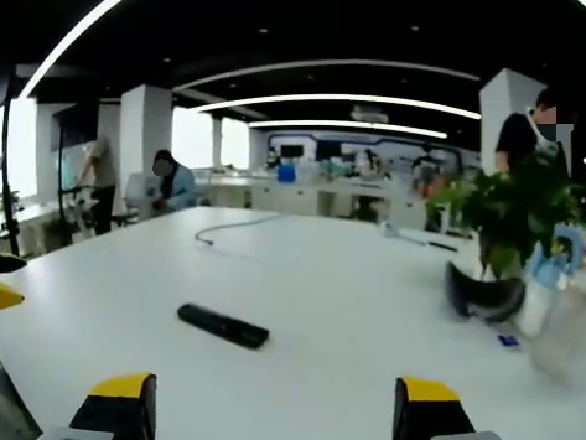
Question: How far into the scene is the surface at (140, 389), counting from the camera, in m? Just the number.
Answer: 0.070

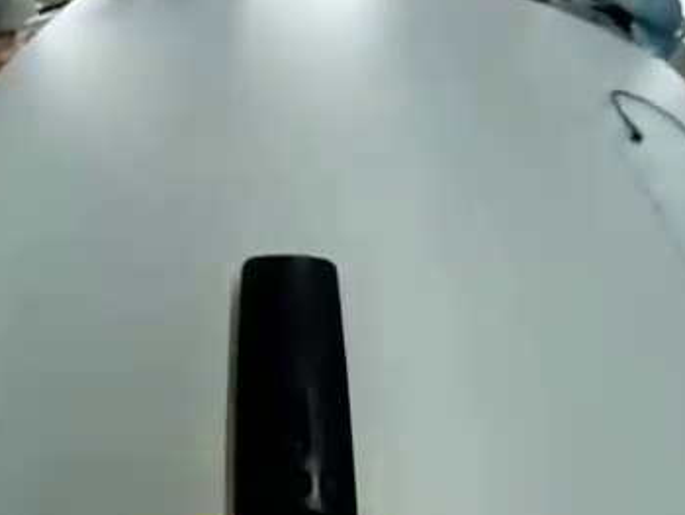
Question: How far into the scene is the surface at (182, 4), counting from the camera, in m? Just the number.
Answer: 0.382

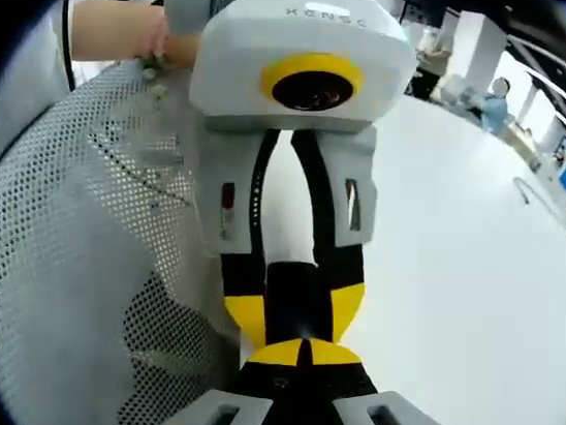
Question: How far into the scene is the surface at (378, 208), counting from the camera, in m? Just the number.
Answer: 0.213

